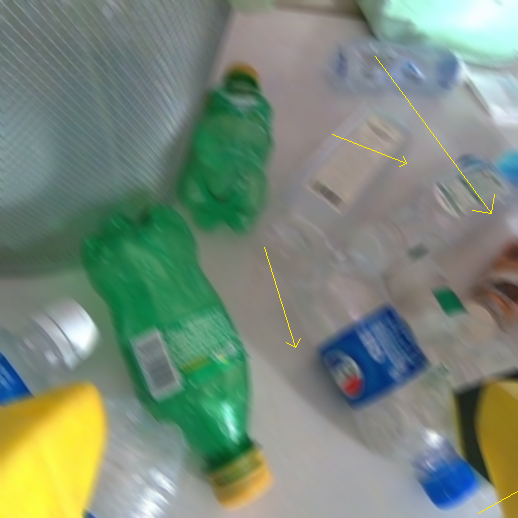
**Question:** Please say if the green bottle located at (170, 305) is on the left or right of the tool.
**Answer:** Left.

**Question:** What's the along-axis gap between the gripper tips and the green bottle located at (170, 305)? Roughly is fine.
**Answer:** ~13 centimetres.

